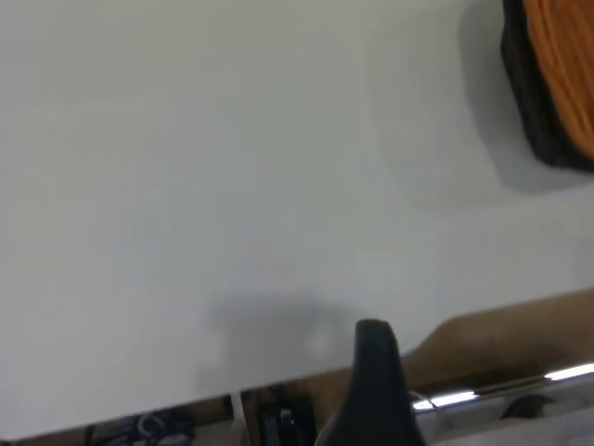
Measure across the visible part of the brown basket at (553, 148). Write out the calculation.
Actual span ≈ 13.3 cm
Edge pixels: (505, 26), (568, 167)
Apparent span = √((568 - 505)² + (167 - 26)²) = 154 px
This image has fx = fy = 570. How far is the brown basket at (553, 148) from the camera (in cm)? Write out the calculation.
Depth = focal length × actual span / apparent span = 570 × 13.3 / 154 = 49.2 cm
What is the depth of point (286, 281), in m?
0.545
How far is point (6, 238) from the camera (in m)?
0.551
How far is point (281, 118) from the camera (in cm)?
56.2
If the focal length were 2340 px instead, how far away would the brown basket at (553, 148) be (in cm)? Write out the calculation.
Depth = focal length × actual span / apparent span = 2340 × 13.3 / 154 = 202.1 cm
